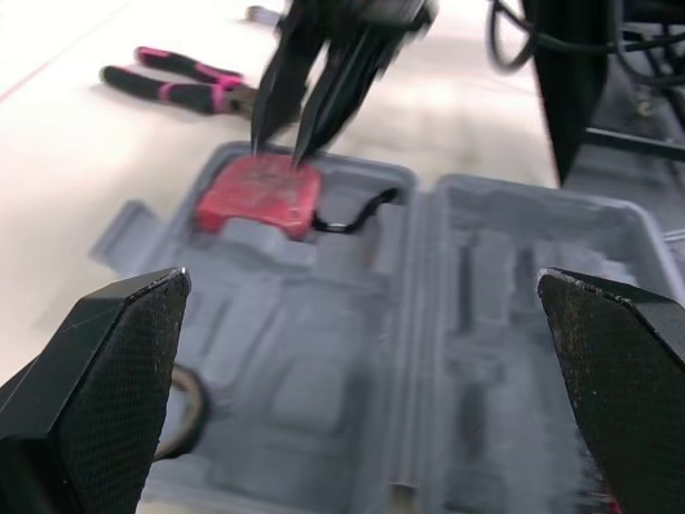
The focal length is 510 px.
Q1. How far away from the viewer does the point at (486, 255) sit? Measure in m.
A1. about 0.254 meters

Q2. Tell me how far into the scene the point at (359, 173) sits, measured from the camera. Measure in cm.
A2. about 28.7 centimeters

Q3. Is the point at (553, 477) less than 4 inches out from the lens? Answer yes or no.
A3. no

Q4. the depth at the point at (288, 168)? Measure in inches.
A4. about 10.9 inches

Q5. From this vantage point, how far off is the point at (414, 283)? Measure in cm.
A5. about 23.5 centimeters

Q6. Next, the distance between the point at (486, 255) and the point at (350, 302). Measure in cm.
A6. about 7.1 centimeters

